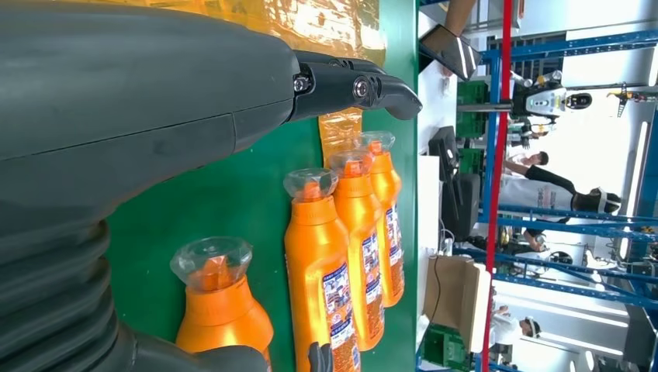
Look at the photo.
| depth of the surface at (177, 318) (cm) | 27.0 |
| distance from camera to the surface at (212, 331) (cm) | 25.2 |
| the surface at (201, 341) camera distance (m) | 0.250 |
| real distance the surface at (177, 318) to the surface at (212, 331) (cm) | 4.0 |
